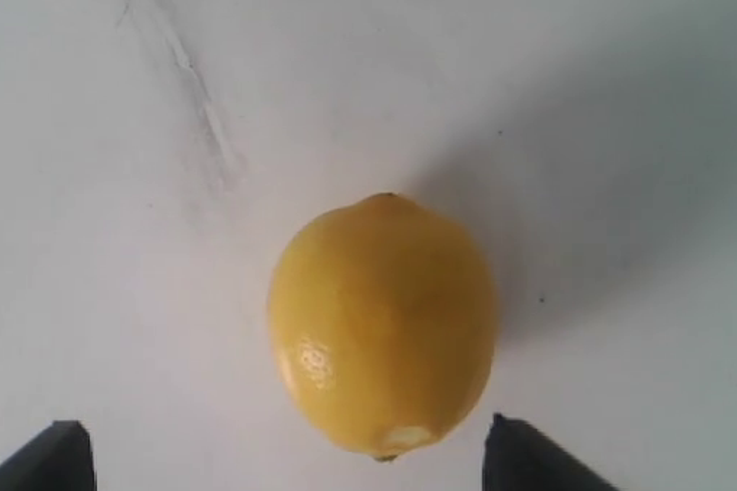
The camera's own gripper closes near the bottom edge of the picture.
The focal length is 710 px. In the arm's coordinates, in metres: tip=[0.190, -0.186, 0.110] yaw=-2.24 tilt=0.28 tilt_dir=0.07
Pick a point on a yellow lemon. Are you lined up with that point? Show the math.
Yellow lemon: pixel (382, 325)
Going straight down, the gripper lands at: (324, 389)
Gap right in the picture ≈ 0.013 m
Gap up in the picture ≈ 0.017 m
Picture right, in the arm's axes = (cos(yaw), sin(yaw)) = (cos(-2.24), sin(-2.24)) = (-0.620, -0.784)
Picture up, in the arm's axes = (-sin(yaw), cos(yaw)) = (0.784, -0.620)
Move = gap right × picture right + gap up × picture up = 0.013 × (-0.620, -0.784) + 0.017 × (0.784, -0.620) = (0.005, -0.021) m
Goal = tip + move = (0.190, -0.186) + (0.005, -0.021) = (0.195, -0.207) m
Length of the move = √(0.005² + (-0.021)²) = 0.022 m
Lined up (within 0.02 m)? 0.022 ≥ 0.02, so no
